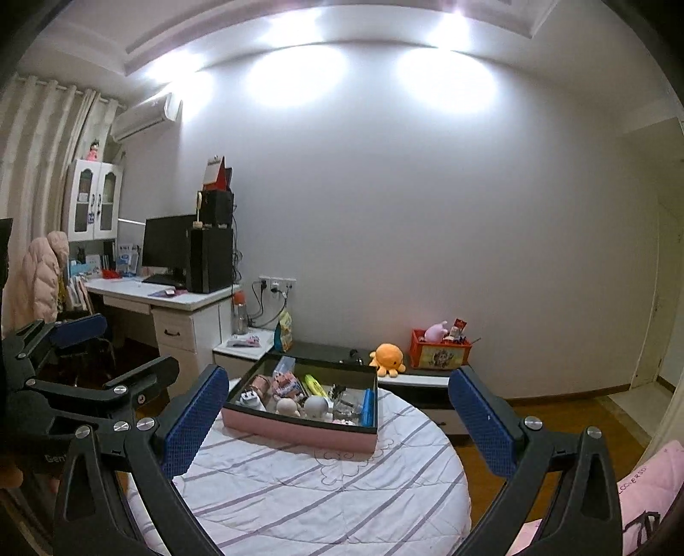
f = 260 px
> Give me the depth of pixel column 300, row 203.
It's 150 centimetres away.
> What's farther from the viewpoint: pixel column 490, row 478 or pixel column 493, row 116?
The farther one is pixel column 493, row 116.
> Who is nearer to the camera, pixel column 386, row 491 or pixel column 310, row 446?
Pixel column 386, row 491 is the nearer one.
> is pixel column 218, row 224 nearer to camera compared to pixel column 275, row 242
yep
